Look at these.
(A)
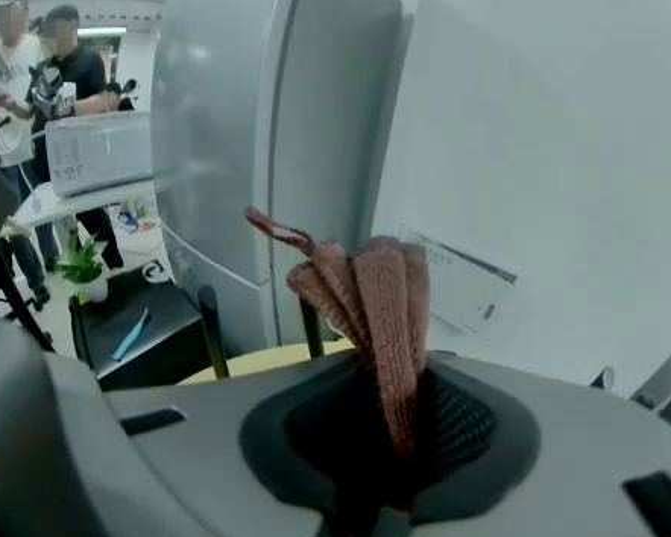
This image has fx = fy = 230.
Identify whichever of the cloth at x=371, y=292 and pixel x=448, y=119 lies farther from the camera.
pixel x=448, y=119

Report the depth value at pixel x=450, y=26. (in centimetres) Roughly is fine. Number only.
28

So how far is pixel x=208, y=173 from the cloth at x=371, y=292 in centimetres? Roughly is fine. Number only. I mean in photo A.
49

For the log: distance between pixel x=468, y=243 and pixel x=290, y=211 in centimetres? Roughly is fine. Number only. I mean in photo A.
41

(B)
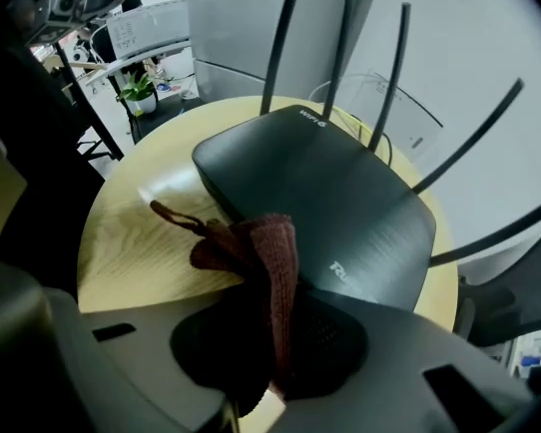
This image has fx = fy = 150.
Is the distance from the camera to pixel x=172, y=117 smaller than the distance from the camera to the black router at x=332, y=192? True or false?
false

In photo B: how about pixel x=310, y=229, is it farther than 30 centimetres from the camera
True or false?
false

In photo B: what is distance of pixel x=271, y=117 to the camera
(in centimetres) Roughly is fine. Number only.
16

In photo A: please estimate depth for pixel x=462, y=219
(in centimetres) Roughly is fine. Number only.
45

